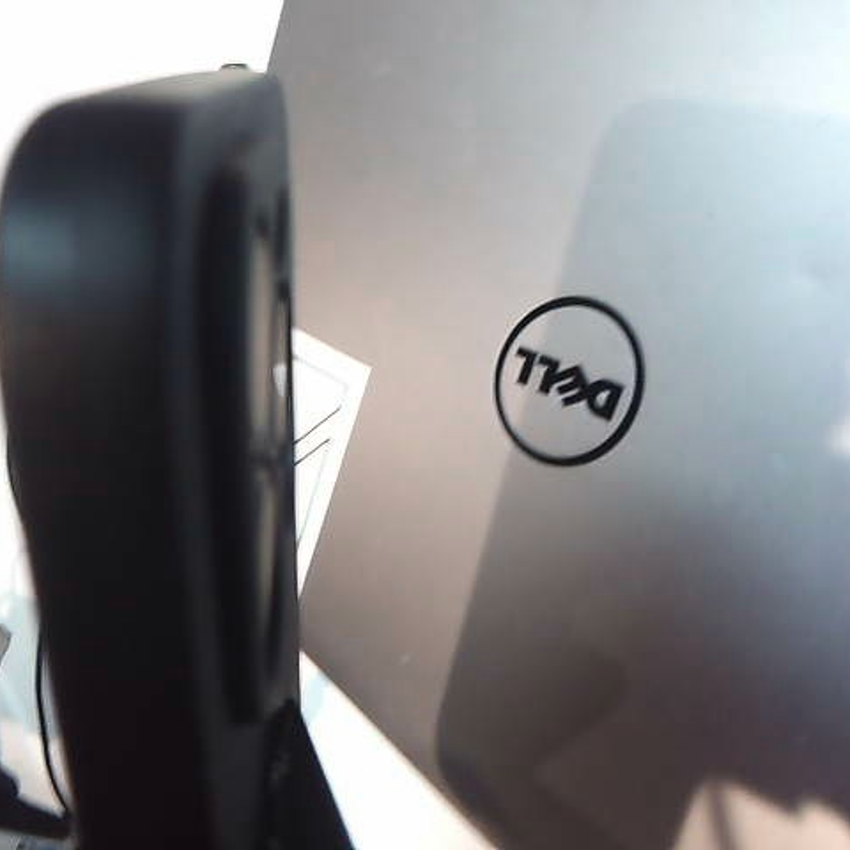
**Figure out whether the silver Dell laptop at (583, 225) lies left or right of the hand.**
Relative to my fingers, the silver Dell laptop at (583, 225) is on my right.

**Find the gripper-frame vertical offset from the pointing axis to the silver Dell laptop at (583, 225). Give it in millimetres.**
The TCP, moving up or down in the end effector's frame to center on the silver Dell laptop at (583, 225), needs to go 22 mm up.

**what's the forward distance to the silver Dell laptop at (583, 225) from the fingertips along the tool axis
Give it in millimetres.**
Ignoring sideways offset, the silver Dell laptop at (583, 225) is ahead of the fingertips along the tool axis by 125 mm.

